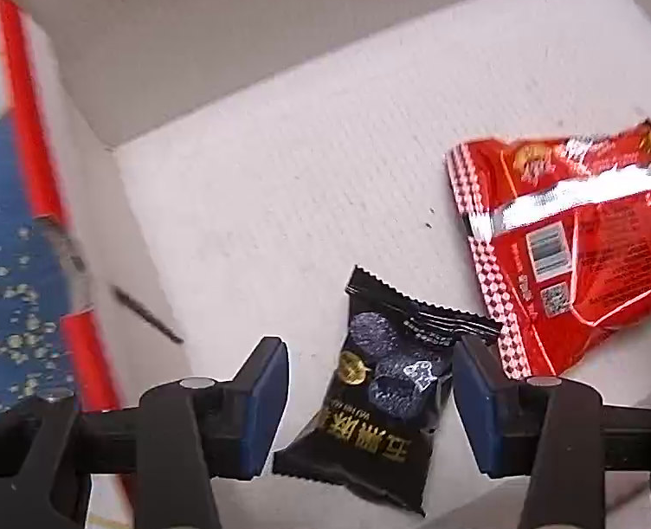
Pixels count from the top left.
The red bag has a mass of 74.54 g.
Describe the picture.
A gripper with two open jaws is over a small black snack packet in a white box or on a white surface, with a red snack bag nearby.
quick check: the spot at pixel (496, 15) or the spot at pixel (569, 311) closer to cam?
The spot at pixel (569, 311)
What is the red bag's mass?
The red bag's mass is 74.54 g.
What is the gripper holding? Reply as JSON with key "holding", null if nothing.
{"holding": null}
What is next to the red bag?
A small black snack packet is next to the red bag.
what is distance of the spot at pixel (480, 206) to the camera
24.3 cm
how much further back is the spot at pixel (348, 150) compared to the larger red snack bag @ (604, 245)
5.6 cm
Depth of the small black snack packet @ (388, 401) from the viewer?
21.2 cm
